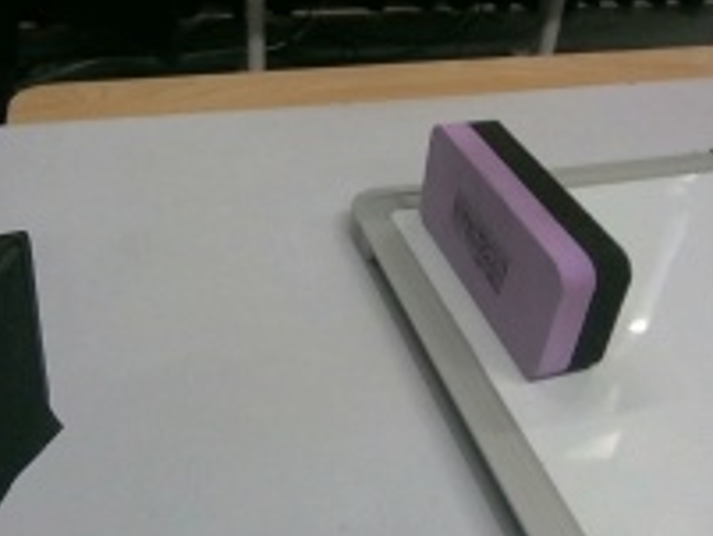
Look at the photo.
What distance separates the eraser at column 516, row 243 from the camera? around 27.1 cm
How much farther from the viewer is point column 12, row 72 than point column 707, row 392? around 146.2 cm
For my depth test, please say which of point column 402, row 33 and point column 470, row 417 is the farther object. point column 402, row 33
camera to point column 352, row 232 longer than camera to point column 321, row 370? Return a boolean. true
Let me know the depth of point column 86, row 314. around 30.3 cm
How much distance lies between point column 707, row 392 and the eraser at column 516, row 243, point to point? around 8.8 cm
